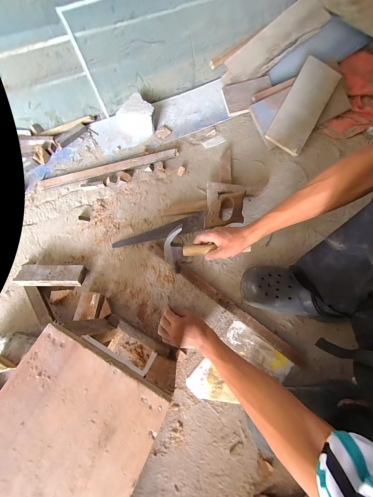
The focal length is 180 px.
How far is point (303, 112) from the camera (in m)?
0.647
